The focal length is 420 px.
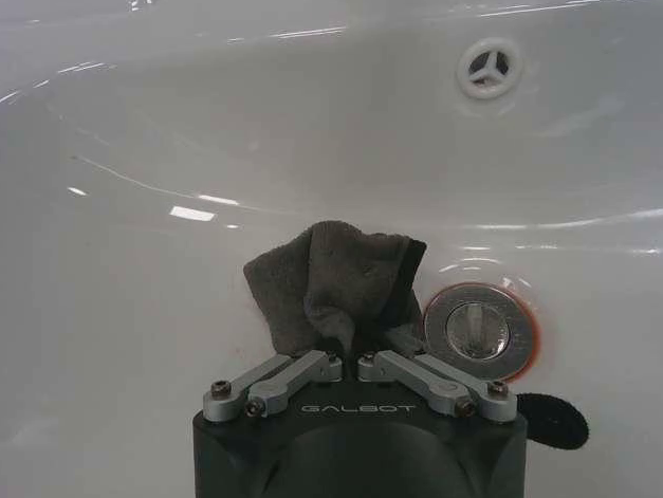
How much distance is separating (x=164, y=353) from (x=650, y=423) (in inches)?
10.48

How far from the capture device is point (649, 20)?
17.8cm

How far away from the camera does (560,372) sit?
21.8 centimetres

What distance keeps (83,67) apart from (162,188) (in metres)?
0.08

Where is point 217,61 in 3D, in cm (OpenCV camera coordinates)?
(-6.1, -10.0, 21.8)

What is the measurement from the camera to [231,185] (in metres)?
0.26

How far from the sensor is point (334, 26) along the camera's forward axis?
200 mm

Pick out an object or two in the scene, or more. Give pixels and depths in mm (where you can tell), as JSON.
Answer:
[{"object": "red-ringed chrome drain", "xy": [482, 331], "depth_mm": 232}, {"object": "small dark grey cloth towel", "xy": [334, 286]}]

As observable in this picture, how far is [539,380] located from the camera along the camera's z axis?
0.22 meters

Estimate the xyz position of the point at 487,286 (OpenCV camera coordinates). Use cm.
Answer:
(9.0, 2.1, 24.0)

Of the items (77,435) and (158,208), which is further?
(158,208)

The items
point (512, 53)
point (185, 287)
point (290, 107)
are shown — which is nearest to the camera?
point (512, 53)

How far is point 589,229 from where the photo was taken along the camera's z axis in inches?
9.08

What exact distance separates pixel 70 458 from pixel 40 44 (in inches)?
9.65

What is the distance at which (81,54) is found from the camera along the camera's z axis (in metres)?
0.24

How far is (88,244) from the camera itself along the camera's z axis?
270mm

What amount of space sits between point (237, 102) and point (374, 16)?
8.5cm

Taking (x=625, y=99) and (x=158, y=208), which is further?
(x=158, y=208)
